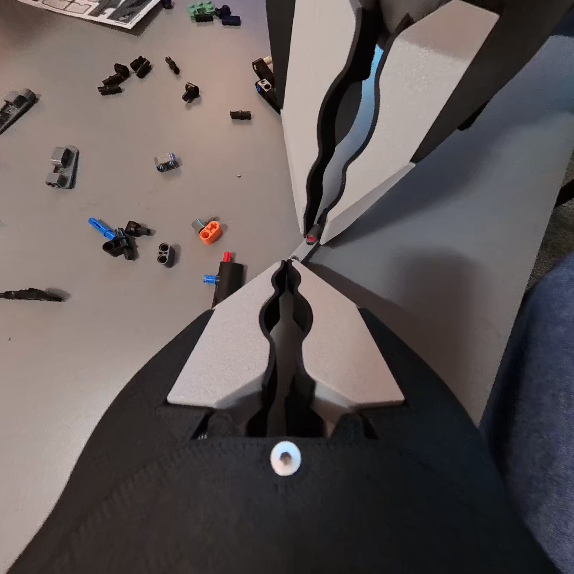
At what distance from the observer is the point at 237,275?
0.156 meters

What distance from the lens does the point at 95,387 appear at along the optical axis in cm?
14.2

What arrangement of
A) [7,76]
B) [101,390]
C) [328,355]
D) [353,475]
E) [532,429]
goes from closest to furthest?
1. [353,475]
2. [328,355]
3. [532,429]
4. [101,390]
5. [7,76]

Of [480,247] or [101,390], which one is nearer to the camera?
[101,390]

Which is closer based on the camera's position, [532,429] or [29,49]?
[532,429]

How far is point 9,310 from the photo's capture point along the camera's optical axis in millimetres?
154

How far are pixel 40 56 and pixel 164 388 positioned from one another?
0.328m

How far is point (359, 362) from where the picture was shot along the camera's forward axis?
7.4 centimetres

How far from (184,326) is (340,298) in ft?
0.334

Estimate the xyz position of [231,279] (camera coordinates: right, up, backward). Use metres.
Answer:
(-0.035, 0.005, -0.154)

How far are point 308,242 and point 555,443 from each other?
15.6 cm

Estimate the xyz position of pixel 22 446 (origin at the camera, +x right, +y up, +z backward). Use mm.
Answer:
(-144, -87, -133)

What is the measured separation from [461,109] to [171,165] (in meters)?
0.177

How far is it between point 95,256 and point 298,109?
156 millimetres

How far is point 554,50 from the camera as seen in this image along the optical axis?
0.220 m

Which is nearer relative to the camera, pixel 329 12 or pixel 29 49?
pixel 329 12

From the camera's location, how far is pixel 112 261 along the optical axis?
16.4 centimetres

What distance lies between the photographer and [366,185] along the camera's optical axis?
4.34 inches

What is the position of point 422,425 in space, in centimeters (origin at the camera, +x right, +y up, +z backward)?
(3.2, -3.3, -5.8)

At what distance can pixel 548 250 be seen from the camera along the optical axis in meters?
0.981

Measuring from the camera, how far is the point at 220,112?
7.88 inches

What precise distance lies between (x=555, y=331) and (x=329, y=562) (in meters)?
0.173

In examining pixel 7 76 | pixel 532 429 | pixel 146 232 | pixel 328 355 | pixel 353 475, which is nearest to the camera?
pixel 353 475
